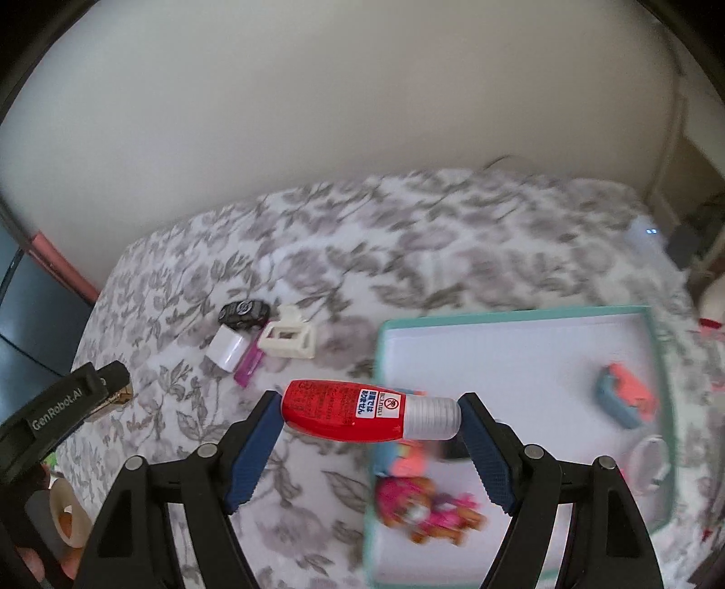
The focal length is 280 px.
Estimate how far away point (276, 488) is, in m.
0.22
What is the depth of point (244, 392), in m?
0.28
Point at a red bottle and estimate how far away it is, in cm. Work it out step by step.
Position in the image: (333, 410)
Opposite edges: (368, 442), (373, 385)
Size in the image = √((373 - 368)² + (442 - 385)²) = 57 px
True size ≈ 2.3 cm
Depth = focal length · true size / size in the image = 280 · 2.3 / 57 = 11.3 cm
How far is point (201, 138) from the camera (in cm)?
37.6
